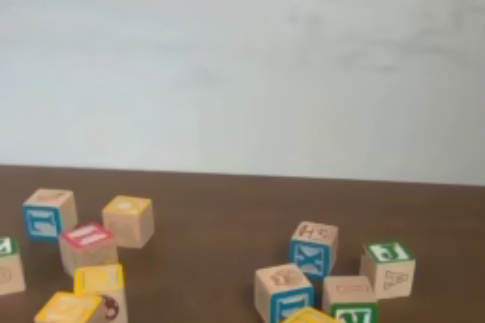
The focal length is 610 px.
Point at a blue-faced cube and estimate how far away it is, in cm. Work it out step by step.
Position in the image: (284, 293)
Edge pixels: (256, 306), (304, 276)
Size in pixels = sqrt((304 - 256)**2 + (306 - 276)**2) = 57 px
Real size ~ 3.9 cm
Distance from the camera = focal length * real size / size in pixels = 610 * 3.9 / 57 = 41.7 cm
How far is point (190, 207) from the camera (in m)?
0.576
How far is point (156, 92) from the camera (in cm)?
60.4
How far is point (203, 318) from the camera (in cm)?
42.5
